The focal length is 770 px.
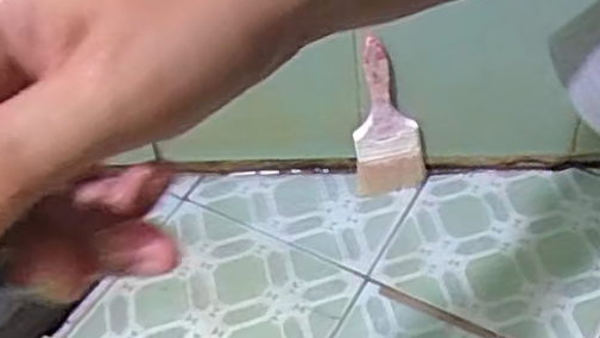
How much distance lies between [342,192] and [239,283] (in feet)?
0.442

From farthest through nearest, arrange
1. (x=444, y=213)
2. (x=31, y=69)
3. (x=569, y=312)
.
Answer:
(x=444, y=213), (x=569, y=312), (x=31, y=69)

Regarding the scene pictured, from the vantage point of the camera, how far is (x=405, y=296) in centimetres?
68.1

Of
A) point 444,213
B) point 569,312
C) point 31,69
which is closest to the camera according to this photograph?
point 31,69

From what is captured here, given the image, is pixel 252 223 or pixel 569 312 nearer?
pixel 569 312

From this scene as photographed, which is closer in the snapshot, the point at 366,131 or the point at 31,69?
the point at 31,69

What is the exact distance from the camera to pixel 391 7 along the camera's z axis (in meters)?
0.277

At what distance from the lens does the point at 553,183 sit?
2.414 ft

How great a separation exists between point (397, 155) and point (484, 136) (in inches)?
3.31

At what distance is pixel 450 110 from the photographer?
0.685 metres

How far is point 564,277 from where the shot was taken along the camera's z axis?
2.194ft

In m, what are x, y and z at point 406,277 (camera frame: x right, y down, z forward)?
(0.097, 0.098, 0.694)

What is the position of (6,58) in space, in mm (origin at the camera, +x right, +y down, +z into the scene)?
(-72, -27, 197)

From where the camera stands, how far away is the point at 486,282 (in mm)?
678

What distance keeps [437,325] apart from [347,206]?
155mm

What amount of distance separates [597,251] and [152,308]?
402 mm

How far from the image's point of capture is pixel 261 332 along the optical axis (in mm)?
679

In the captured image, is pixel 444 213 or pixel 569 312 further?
pixel 444 213

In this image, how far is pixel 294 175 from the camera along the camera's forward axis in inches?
30.93

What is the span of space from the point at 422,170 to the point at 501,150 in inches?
3.15

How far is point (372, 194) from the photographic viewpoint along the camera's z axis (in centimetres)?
76.1

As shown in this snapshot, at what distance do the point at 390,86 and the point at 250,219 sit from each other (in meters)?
0.198

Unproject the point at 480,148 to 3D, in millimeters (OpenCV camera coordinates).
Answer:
(174, -20, 727)
